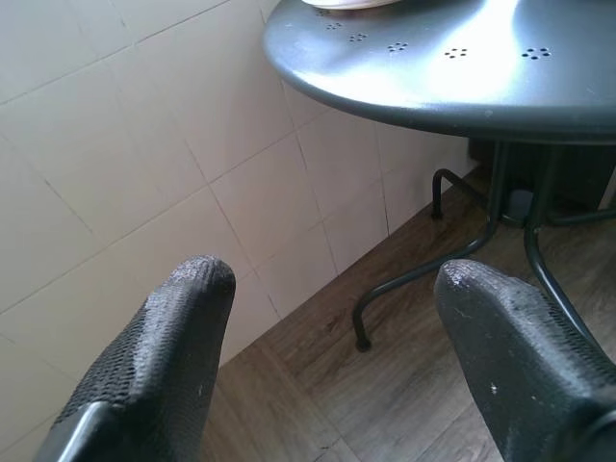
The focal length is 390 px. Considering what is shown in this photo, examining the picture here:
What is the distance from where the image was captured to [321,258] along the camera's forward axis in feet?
3.31

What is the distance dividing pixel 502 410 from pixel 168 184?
655 millimetres

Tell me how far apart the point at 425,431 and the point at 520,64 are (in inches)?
28.61

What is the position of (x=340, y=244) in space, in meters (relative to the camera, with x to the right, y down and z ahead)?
(0.074, 0.029, 1.026)

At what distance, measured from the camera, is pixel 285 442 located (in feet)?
2.73

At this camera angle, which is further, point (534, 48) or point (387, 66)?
point (387, 66)

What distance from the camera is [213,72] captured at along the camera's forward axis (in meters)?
0.60

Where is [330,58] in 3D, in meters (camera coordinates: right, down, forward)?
(0.017, -0.159, 0.350)

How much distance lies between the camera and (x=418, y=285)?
964 mm

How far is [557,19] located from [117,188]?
588 millimetres

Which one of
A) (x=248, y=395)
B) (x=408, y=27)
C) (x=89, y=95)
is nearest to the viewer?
(x=408, y=27)

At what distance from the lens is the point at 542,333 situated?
0.07m

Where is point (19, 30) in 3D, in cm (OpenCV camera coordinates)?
(-33.3, -23.3, 44.0)

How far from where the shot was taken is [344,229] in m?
1.00

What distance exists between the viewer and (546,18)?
11.49 inches

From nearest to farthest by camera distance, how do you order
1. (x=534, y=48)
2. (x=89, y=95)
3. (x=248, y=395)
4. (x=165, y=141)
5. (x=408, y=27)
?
(x=534, y=48)
(x=408, y=27)
(x=89, y=95)
(x=165, y=141)
(x=248, y=395)

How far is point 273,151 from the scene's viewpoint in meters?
0.75

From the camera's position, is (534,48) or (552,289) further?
(552,289)

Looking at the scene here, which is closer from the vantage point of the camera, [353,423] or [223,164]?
[223,164]

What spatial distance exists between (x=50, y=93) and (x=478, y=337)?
1.913 ft

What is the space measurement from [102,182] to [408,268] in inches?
29.19

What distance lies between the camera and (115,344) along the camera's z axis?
0.06 m

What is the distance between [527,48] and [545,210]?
488mm
